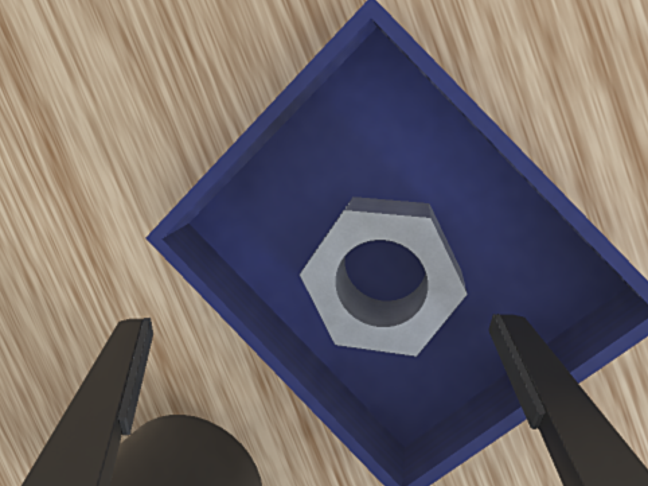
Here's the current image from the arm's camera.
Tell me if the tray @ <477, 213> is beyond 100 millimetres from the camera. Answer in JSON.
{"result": true}
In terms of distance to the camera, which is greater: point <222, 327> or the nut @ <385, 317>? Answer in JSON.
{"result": "point <222, 327>"}
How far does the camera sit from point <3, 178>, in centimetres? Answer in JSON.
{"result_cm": 19.1}
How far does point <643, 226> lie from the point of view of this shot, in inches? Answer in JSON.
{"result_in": 6.4}
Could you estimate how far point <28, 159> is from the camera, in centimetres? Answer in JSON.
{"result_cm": 18.7}
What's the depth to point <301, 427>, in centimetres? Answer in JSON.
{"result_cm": 19.6}
